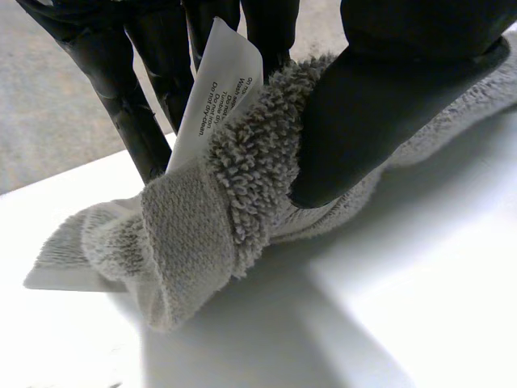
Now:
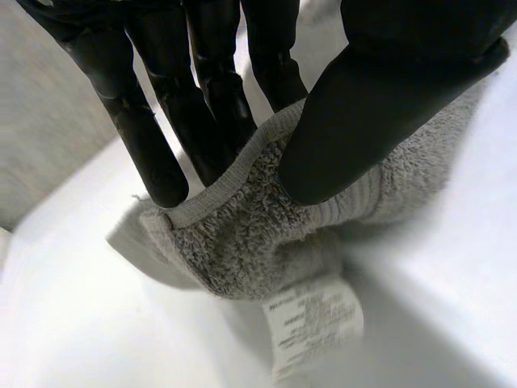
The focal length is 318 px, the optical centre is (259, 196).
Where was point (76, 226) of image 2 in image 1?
[27, 216]
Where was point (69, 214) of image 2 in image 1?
[29, 205]
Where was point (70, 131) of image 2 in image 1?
[68, 136]
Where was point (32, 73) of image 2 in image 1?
[56, 78]
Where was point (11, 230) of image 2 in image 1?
out of view
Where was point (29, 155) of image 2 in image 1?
[22, 145]
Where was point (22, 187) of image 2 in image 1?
[1, 170]
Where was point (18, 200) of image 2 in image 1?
out of view
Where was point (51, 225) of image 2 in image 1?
[7, 210]
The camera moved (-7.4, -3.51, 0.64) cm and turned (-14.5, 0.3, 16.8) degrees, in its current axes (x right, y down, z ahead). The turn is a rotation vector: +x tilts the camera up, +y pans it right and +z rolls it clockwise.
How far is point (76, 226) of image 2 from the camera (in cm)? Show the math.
Same point in image 1: (27, 216)
Lens distortion: small
Without the rotation = (27, 216) rotated by (14.5, -0.3, -16.8) degrees = (31, 203)
Parallax in x = 31 - 76 = -45 px
Pixels from centre = 31 - 259 = -228 px
Depth = (focal length * move right - pixels from centre * move ahead) / parallax = (318 * (-7.4) - (-228) * 0.64) / (-45) = (-2353.2 - (-145.92)) / (-45) = -2207.28 / (-45) = 49.1 cm
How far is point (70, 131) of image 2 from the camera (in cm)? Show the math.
Same point in image 1: (68, 136)
Lens distortion: small
Without the rotation = (68, 136) rotated by (14.5, -0.3, -16.8) degrees = (32, 112)
Parallax in x = 32 - 70 = -38 px
Pixels from centre = 32 - 259 = -227 px
Depth = (focal length * move right - pixels from centre * move ahead) / parallax = (318 * (-7.4) - (-227) * 0.64) / (-38) = (-2353.2 - (-145.28)) / (-38) = -2207.92 / (-38) = 58.1 cm
